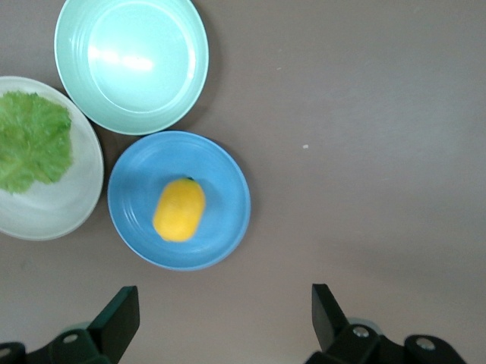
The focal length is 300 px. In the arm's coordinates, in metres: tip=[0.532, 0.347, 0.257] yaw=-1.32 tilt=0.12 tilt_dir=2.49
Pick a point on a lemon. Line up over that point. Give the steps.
Lemon: pixel (181, 205)
Going straight down, the gripper lands at: (252, 191)
Error right in the image ≈ -0.083 m
Error up in the image ≈ -0.003 m
Image right, in the arm's axes = (cos(yaw), sin(yaw)) = (cos(-1.32), sin(-1.32)) = (0.248, -0.969)
Image up, in the arm's axes = (-sin(yaw), cos(yaw)) = (0.969, 0.248)
Move = error right · image right + error up · image up = -0.083 · (0.248, -0.969) + (-0.003) · (0.969, 0.248) = (-0.023, 0.080) m
New position = tip + move = (0.532, 0.347) + (-0.023, 0.080) = (0.509, 0.427) m
Length of the move = √((-0.023)² + 0.080²) = 0.083 m
Lined up before moving (within 0.02 m)? 0.083 ≥ 0.02, so no
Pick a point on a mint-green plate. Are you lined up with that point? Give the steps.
Mint-green plate: pixel (132, 57)
Going straight down, the gripper lands at: (252, 191)
Error right in the image ≈ -0.154 m
Error up in the image ≈ 0.181 m
Image right, in the arm's axes = (cos(yaw), sin(yaw)) = (cos(-1.32), sin(-1.32)) = (0.248, -0.969)
Image up, in the arm's axes = (-sin(yaw), cos(yaw)) = (0.969, 0.248)
Move = error right · image right + error up · image up = -0.154 · (0.248, -0.969) + 0.181 · (0.969, 0.248) = (0.137, 0.194) m
New position = tip + move = (0.532, 0.347) + (0.137, 0.194) = (0.669, 0.541) m
Length of the move = √(0.137² + 0.194²) = 0.237 m
Lined up (within 0.02 m)? 0.237 ≥ 0.02, so no
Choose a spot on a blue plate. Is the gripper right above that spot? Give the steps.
Blue plate: pixel (164, 157)
Going straight down, the gripper lands at: (252, 191)
Error right in the image ≈ -0.119 m
Error up in the image ≈ 0.050 m
Image right, in the arm's axes = (cos(yaw), sin(yaw)) = (cos(-1.32), sin(-1.32)) = (0.248, -0.969)
Image up, in the arm's axes = (-sin(yaw), cos(yaw)) = (0.969, 0.248)
Move = error right · image right + error up · image up = -0.119 · (0.248, -0.969) + 0.050 · (0.969, 0.248) = (0.019, 0.128) m
New position = tip + move = (0.532, 0.347) + (0.019, 0.128) = (0.551, 0.475) m
Length of the move = √(0.019² + 0.128²) = 0.129 m
Lined up (within 0.02 m)? 0.129 ≥ 0.02, so no
